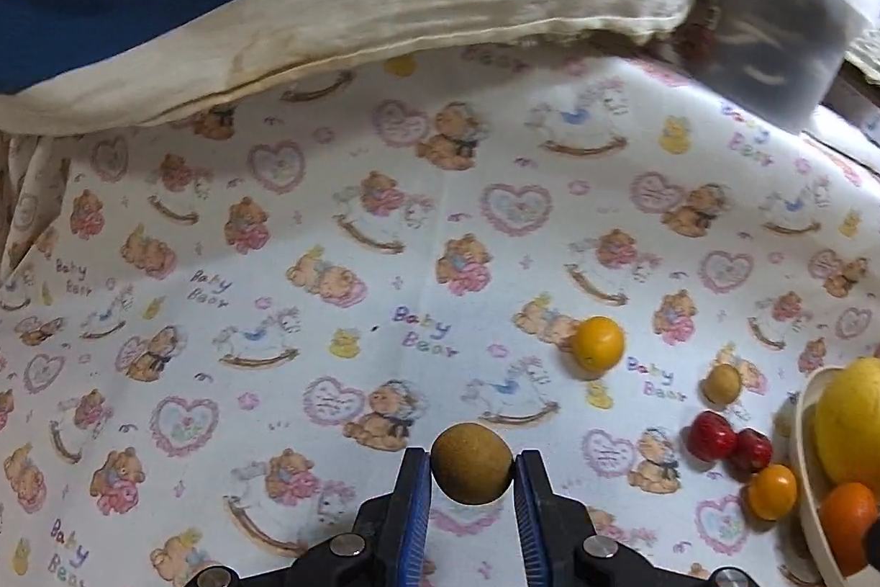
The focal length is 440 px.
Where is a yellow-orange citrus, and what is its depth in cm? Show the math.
Position in the image: (597, 343)
Opposite edges: (581, 322), (613, 367)
Size in the image = sqrt((613 - 581)^2 + (367 - 322)^2) = 55 px
Physical size ≈ 2.9 cm
Depth = focal length * physical size / size in the image = 440 * 2.9 / 55 = 23.2 cm
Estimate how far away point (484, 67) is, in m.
0.167
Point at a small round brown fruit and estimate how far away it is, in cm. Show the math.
Position in the image: (471, 463)
Opposite edges: (440, 433), (502, 495)
Size in the image = sqrt((502 - 440)^2 + (495 - 433)^2) = 88 px
Physical size ≈ 2.5 cm
Depth = focal length * physical size / size in the image = 440 * 2.5 / 88 = 12.5 cm
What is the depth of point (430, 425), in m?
0.197
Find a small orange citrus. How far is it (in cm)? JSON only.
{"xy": [773, 492], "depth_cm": 17.1}
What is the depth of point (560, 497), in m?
0.098
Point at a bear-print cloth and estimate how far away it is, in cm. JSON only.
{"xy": [254, 271], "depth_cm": 23.7}
